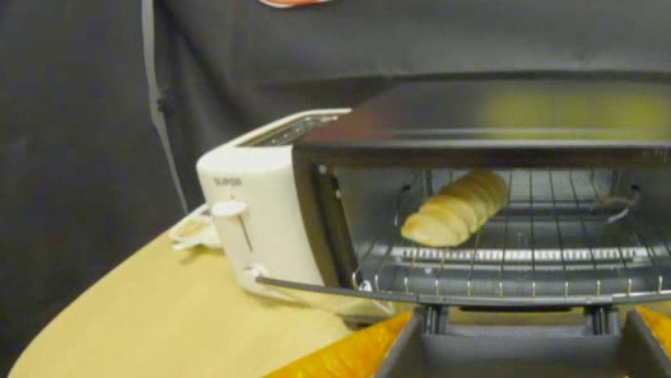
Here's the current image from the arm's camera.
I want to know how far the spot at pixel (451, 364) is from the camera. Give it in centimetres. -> Approximately 13.8cm
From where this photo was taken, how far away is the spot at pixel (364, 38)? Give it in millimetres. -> Approximately 650mm
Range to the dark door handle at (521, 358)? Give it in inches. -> Approximately 5.0in
